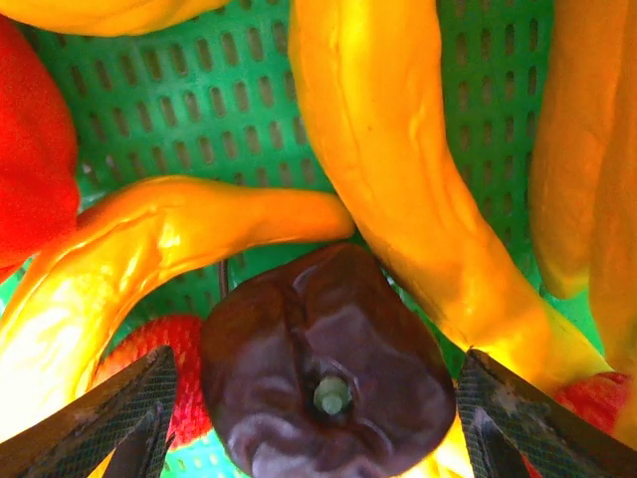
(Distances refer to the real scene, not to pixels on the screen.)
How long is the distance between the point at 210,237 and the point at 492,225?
8.7cm

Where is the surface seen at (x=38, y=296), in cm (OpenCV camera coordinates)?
(-6.5, 1.4, 9.1)

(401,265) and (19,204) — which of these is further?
(401,265)

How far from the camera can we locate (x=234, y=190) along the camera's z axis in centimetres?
10.3

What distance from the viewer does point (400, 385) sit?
8.1 cm

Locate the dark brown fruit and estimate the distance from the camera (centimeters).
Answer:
(318,330), 8.4 centimeters

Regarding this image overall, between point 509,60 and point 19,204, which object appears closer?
point 19,204

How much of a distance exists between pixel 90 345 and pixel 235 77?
0.254 ft

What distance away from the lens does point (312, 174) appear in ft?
0.375

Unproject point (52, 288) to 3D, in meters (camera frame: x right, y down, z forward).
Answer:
(-0.062, 0.012, 0.091)

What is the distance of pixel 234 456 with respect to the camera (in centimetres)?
8.3

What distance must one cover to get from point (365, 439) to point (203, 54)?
98 mm

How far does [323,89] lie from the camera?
76 mm

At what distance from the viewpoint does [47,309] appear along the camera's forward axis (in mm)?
92

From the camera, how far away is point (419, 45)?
0.236ft

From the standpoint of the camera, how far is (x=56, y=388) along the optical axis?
3.84 inches

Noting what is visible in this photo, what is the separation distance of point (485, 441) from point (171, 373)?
0.069m
